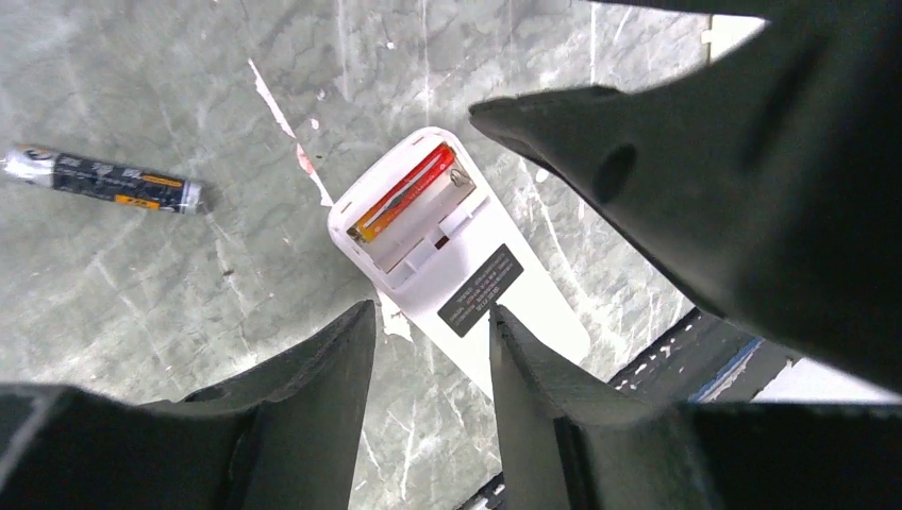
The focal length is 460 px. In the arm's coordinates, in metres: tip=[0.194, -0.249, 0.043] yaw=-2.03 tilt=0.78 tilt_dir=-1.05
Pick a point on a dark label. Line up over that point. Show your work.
Dark label: pixel (478, 294)
Where the gripper would land: (410, 296)
Error right in the picture ≈ 0.027 m
Error up in the picture ≈ -0.003 m
Picture right, in the arm's axes = (cos(yaw), sin(yaw)) = (cos(-2.03), sin(-2.03)) = (-0.443, -0.896)
Picture up, in the arm's axes = (-sin(yaw), cos(yaw)) = (0.896, -0.443)
Move = error right × picture right + error up × picture up = 0.027 × (-0.443, -0.896) + (-0.003) × (0.896, -0.443) = (-0.015, -0.023) m
New position = tip + move = (0.194, -0.249) + (-0.015, -0.023) = (0.179, -0.272) m
Length of the move = √((-0.015)² + (-0.023)²) = 0.027 m
Lined up before the move (within 0.02 m)? 0.027 ≥ 0.02, so no
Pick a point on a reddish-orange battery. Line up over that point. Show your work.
Reddish-orange battery: pixel (433, 165)
Where the gripper would land: (410, 296)
Error right in the picture ≈ 0.010 m
Error up in the picture ≈ 0.046 m
Picture right, in the arm's axes = (cos(yaw), sin(yaw)) = (cos(-2.03), sin(-2.03)) = (-0.443, -0.896)
Picture up, in the arm's axes = (-sin(yaw), cos(yaw)) = (0.896, -0.443)
Move = error right × picture right + error up × picture up = 0.010 × (-0.443, -0.896) + 0.046 × (0.896, -0.443) = (0.037, -0.029) m
New position = tip + move = (0.194, -0.249) + (0.037, -0.029) = (0.231, -0.278) m
Length of the move = √(0.037² + (-0.029)²) = 0.047 m
Lined up before the move (within 0.02 m)? 0.047 ≥ 0.02, so no
